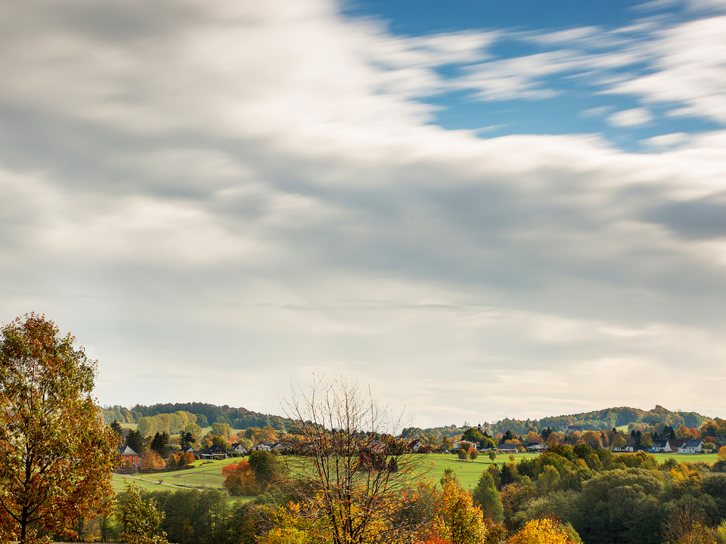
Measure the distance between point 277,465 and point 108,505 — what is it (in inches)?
340

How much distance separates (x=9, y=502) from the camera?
30013 mm

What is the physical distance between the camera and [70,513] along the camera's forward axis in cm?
3031

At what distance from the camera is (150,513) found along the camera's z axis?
51817 millimetres

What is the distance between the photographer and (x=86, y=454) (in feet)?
103

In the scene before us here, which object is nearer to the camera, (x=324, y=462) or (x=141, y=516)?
(x=324, y=462)

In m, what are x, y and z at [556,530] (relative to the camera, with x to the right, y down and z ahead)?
(21.76, 29.82, 81.54)

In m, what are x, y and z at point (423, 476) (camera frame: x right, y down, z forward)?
(2.94, 10.38, 35.19)

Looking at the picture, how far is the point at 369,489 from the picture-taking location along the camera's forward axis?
109 feet

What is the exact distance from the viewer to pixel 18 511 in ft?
100

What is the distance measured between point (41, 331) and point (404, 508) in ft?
67.8

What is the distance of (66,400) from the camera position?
103 feet

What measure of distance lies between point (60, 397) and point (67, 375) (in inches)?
42.1

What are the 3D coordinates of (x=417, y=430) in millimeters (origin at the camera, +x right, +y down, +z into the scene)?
(2768, 8485, 37132)

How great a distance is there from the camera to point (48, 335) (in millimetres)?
32169

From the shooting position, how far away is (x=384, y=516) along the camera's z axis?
32.7m

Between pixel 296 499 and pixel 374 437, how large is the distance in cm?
893

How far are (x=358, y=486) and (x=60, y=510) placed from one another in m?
14.0

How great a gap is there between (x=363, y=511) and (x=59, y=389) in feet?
50.9

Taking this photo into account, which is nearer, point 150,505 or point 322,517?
point 322,517
